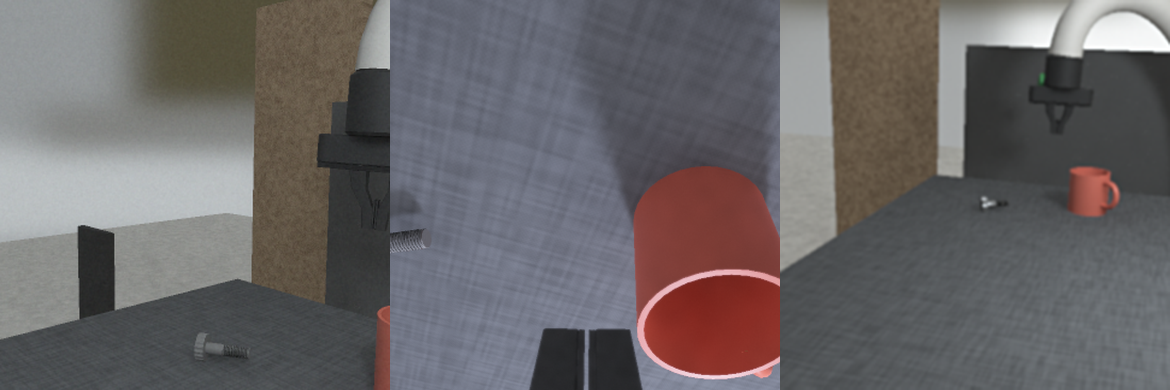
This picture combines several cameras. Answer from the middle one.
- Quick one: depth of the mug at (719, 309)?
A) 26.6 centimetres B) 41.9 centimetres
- A
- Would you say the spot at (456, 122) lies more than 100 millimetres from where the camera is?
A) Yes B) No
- A
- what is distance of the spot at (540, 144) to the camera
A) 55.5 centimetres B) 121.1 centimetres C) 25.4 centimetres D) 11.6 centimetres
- C
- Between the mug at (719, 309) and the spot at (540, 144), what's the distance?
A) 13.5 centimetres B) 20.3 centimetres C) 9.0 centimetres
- A
